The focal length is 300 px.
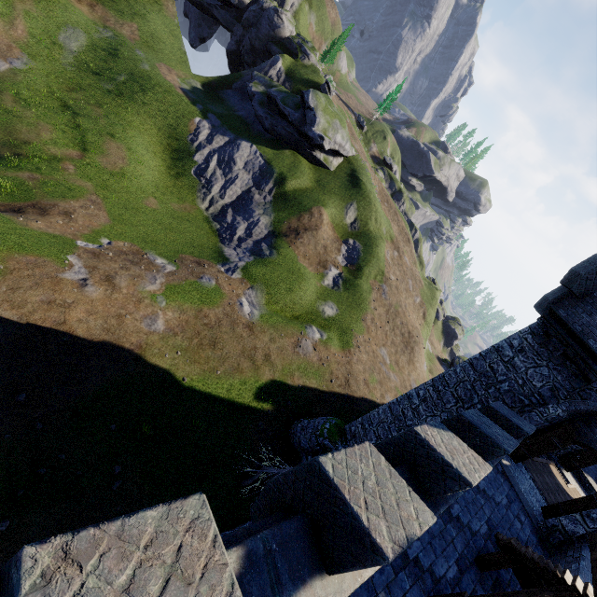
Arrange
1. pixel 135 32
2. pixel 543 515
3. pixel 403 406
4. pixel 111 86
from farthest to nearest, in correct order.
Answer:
1. pixel 135 32
2. pixel 111 86
3. pixel 403 406
4. pixel 543 515

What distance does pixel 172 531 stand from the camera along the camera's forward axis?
8.16ft

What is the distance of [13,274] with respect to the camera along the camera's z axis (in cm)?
1542

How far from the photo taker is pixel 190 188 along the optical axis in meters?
36.5

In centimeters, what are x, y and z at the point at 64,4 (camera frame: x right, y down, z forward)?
(-2649, -3337, 3384)

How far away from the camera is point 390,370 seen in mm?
31766

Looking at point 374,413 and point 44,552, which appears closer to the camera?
point 44,552

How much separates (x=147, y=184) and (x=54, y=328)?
2259 centimetres

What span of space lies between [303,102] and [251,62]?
1634cm

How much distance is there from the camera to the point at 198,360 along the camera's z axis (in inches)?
754

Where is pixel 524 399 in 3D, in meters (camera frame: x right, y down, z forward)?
(9.18, 4.11, 12.11)

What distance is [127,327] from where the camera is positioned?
1756 cm

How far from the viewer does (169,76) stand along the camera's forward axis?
39219 mm

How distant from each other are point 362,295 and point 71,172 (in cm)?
3147

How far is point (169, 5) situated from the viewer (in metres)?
45.5

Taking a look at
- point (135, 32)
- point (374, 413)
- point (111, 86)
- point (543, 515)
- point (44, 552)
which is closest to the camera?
point (44, 552)

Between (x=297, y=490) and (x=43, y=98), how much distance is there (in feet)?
134

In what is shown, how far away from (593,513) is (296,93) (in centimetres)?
5679

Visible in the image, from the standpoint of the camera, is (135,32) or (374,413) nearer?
(374,413)

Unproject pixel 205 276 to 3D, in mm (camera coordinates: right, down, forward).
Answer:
(-7948, -1877, 25562)

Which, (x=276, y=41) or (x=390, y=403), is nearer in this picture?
(x=390, y=403)

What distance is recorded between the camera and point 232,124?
40.6 metres

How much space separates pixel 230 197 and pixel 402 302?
26700 millimetres
